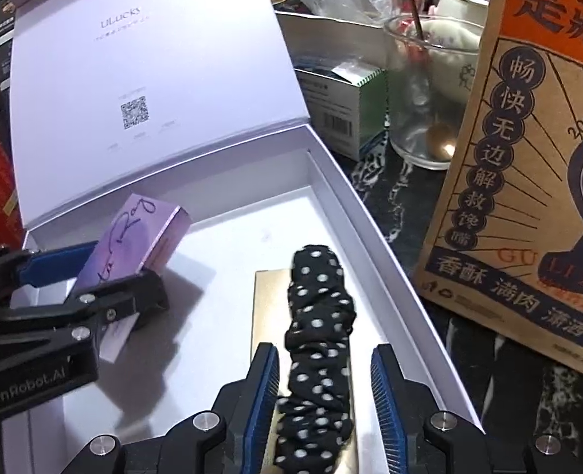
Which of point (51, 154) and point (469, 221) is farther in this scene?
point (51, 154)

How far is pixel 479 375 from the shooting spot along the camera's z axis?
16.3 centimetres

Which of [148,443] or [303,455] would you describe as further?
[303,455]

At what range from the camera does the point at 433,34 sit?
0.789 ft

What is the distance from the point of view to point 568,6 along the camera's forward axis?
5.9 cm

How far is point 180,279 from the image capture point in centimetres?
22.9

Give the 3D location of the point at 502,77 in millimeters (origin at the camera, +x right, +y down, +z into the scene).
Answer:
(65, -52, 90)

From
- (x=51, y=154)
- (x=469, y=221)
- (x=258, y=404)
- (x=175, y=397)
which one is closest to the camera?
(x=258, y=404)

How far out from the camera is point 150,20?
8.39 inches

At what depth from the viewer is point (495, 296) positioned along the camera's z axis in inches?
6.12

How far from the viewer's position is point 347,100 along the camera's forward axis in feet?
0.800

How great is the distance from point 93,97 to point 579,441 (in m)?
0.380

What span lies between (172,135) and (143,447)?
192 mm

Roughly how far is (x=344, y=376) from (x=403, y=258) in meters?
0.122

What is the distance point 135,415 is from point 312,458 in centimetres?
12.7

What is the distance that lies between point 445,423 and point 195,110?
220mm

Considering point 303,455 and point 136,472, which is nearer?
point 136,472

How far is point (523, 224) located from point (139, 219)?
0.612 ft

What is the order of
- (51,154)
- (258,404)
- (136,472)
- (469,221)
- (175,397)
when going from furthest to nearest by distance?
(51,154) → (175,397) → (469,221) → (258,404) → (136,472)

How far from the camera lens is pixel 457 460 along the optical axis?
5.8cm

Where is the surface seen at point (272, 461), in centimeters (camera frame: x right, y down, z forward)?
(-1.0, 8.7, 11.8)

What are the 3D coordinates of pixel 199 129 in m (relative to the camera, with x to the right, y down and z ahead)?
(-0.060, -0.070, 0.218)

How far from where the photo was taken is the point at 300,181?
25.9cm
